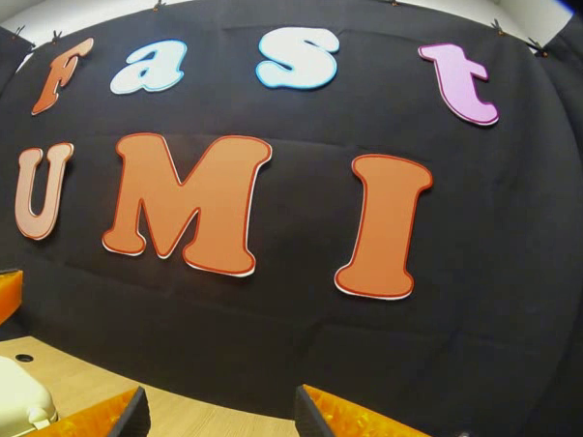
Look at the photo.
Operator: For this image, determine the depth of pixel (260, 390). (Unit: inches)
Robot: I'd estimate 23.2 in.
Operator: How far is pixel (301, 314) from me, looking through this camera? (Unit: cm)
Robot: Around 57.2 cm.
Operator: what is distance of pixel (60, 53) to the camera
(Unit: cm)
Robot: Roughly 80.1 cm from the viewpoint.
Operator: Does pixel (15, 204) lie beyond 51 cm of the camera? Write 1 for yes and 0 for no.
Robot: 1
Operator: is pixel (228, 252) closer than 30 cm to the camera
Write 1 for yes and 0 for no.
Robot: 0
